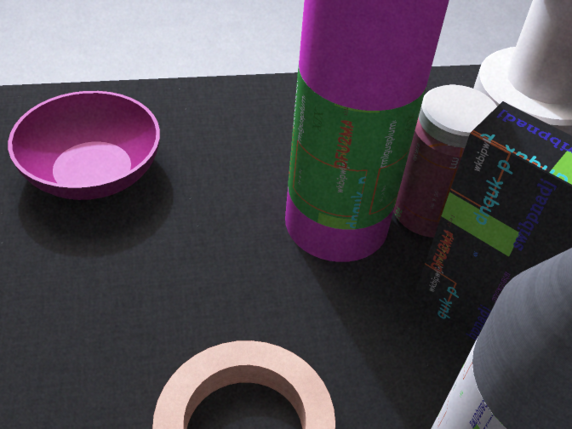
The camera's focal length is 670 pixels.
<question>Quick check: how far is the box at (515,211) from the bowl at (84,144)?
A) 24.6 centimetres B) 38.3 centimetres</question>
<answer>B) 38.3 centimetres</answer>
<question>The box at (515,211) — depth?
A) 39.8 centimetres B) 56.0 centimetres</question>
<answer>A) 39.8 centimetres</answer>
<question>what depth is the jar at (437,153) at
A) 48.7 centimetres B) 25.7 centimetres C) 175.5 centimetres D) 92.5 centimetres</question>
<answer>A) 48.7 centimetres</answer>
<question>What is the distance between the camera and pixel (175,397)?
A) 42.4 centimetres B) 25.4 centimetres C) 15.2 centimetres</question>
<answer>A) 42.4 centimetres</answer>
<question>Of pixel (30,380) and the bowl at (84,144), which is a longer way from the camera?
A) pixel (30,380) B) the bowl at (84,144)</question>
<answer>B) the bowl at (84,144)</answer>
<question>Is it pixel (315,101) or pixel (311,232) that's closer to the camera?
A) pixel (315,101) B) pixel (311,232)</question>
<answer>A) pixel (315,101)</answer>
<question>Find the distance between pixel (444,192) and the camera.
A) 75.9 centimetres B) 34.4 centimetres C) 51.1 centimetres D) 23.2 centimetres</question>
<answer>C) 51.1 centimetres</answer>
